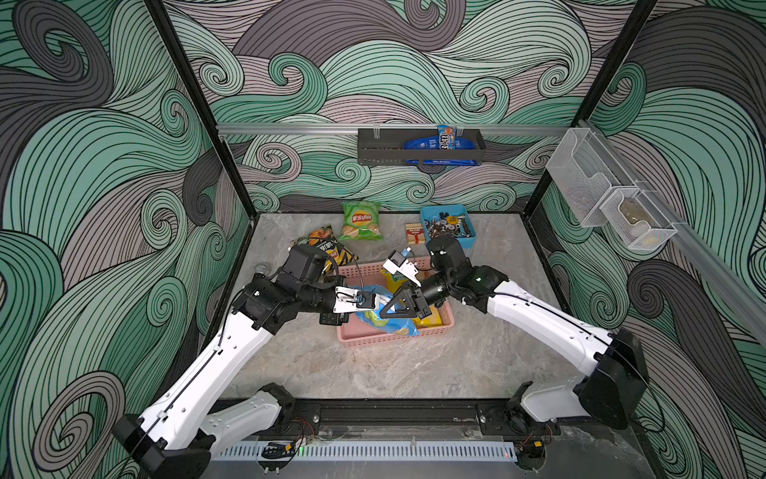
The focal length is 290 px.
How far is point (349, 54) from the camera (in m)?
0.822
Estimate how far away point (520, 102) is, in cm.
92.4
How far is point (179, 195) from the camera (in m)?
0.825
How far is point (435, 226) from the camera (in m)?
1.152
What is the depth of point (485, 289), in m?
0.543
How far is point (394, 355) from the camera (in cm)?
86.0
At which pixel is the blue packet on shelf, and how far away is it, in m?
(426, 142), 0.949 m
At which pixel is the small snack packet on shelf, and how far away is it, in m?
(447, 133), 0.925 m
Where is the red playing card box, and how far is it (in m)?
(415, 235), 1.135 m
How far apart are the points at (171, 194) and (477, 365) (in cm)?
98.7
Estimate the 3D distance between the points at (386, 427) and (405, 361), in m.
0.174
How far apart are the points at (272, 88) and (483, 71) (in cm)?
63.2
